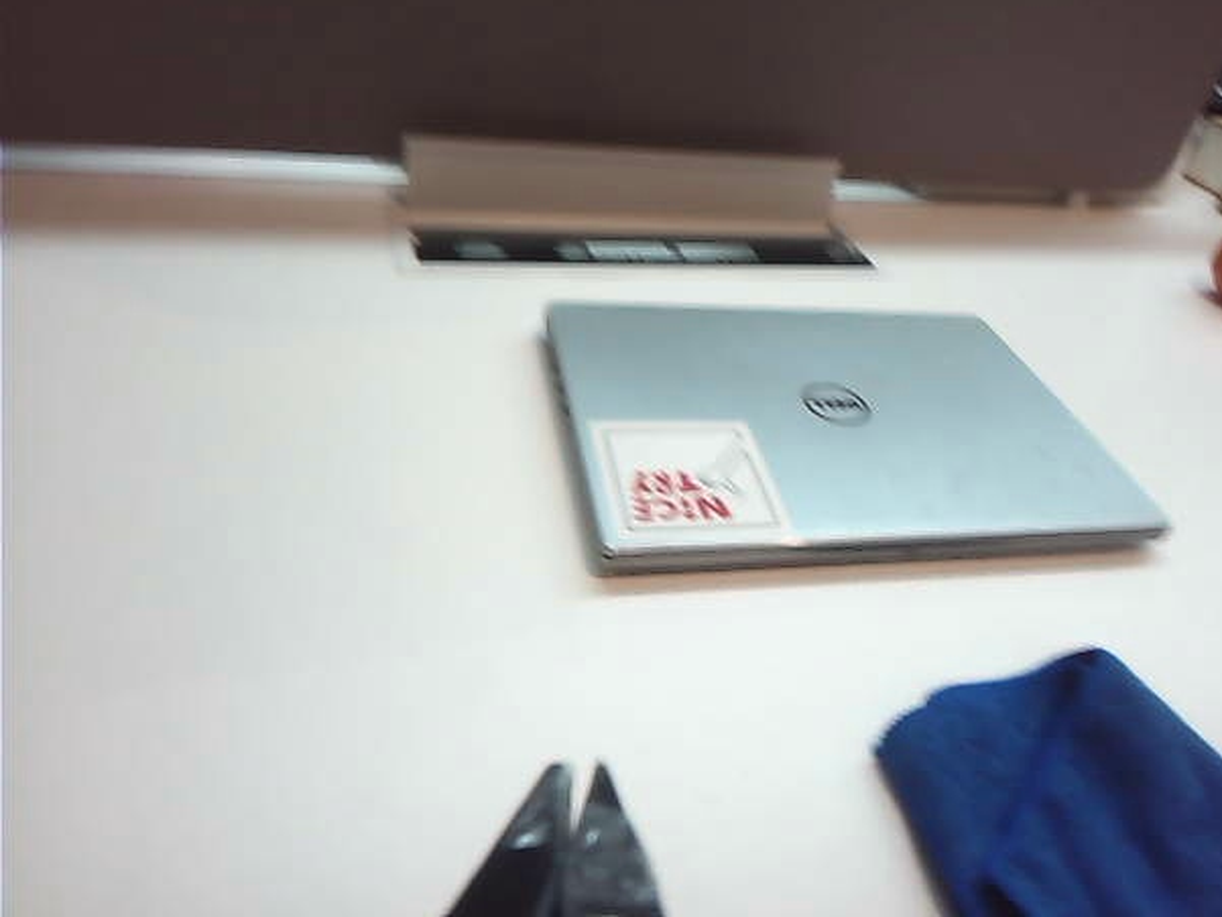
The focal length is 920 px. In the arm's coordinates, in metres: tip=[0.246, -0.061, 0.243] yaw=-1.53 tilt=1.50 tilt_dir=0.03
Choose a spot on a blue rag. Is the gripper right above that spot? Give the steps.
Blue rag: pixel (1054, 789)
Going straight down, the gripper lands: below the picture
Offset right in the picture ≈ 0.189 m
Offset up in the picture ≈ 0.171 m
Picture right, in the arm's axes = (cos(yaw), sin(yaw)) = (cos(-1.53), sin(-1.53)) = (0.041, -0.999)
Picture up, in the arm's axes = (-sin(yaw), cos(yaw)) = (0.999, 0.041)
Move = offset right · picture right + offset up · picture up = 0.189 · (0.041, -0.999) + 0.171 · (0.999, 0.041) = (0.179, -0.182) m
Goal = tip + move = (0.246, -0.061) + (0.179, -0.182) = (0.425, -0.243) m
Length of the move = √(0.179² + (-0.182)²) = 0.255 m
Lined up (within 0.02 m)? 0.255 ≥ 0.02, so no
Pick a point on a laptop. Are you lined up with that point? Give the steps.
Laptop: pixel (743, 438)
Going straight down, the gripper lands: below the picture
Offset right in the picture ≈ 0.074 m
Offset up in the picture ≈ 0.370 m
Picture right, in the arm's axes = (cos(yaw), sin(yaw)) = (cos(-1.53), sin(-1.53)) = (0.041, -0.999)
Picture up, in the arm's axes = (-sin(yaw), cos(yaw)) = (0.999, 0.041)
Move = offset right · picture right + offset up · picture up = 0.074 · (0.041, -0.999) + 0.370 · (0.999, 0.041) = (0.373, -0.059) m
Goal = tip + move = (0.246, -0.061) + (0.373, -0.059) = (0.619, -0.120) m
Length of the move = √(0.373² + (-0.059)²) = 0.378 m
Lined up (within 0.02 m)? 0.378 ≥ 0.02, so no
